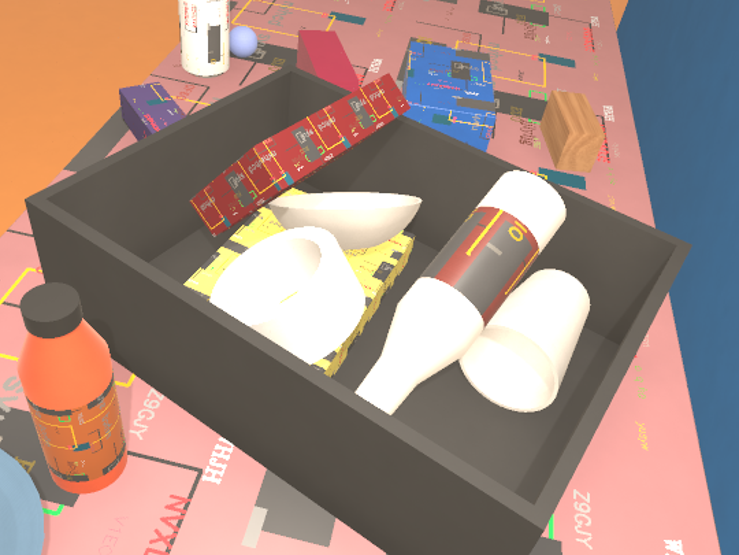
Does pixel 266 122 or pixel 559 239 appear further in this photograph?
pixel 266 122

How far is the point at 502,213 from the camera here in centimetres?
51.6

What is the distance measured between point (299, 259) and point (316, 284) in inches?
2.95

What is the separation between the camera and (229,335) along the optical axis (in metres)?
0.428

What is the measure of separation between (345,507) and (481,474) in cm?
12.2

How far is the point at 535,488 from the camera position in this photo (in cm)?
50.9

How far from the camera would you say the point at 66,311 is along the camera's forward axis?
14.61 inches

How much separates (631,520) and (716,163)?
0.755m

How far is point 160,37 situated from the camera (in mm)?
2345

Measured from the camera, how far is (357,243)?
1.867ft

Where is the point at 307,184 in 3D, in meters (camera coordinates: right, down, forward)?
(-0.066, -0.099, 0.744)

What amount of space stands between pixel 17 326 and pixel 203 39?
0.445m

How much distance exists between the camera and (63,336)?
1.241 ft

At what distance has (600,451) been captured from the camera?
54.5 centimetres

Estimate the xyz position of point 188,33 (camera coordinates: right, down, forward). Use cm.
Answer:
(-21.9, -29.4, 84.6)

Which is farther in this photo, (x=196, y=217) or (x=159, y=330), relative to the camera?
(x=196, y=217)

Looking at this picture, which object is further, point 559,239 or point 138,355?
point 559,239
